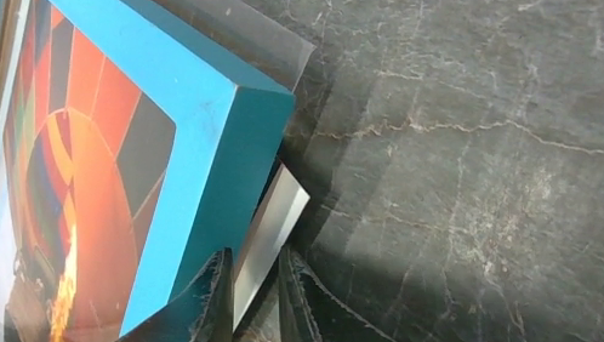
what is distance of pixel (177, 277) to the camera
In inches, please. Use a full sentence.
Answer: Measured from the camera, pixel (177, 277) is 5.4 in away.
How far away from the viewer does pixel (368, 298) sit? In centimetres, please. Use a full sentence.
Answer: The range from the camera to pixel (368, 298) is 13.3 cm.
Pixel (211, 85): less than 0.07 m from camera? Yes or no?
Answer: no
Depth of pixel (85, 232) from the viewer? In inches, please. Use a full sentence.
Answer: From the viewpoint of this photo, pixel (85, 232) is 10.0 in away.
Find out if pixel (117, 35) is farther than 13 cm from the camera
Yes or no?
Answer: yes
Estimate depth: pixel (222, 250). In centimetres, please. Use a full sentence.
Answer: The distance from the camera to pixel (222, 250) is 13.7 cm.
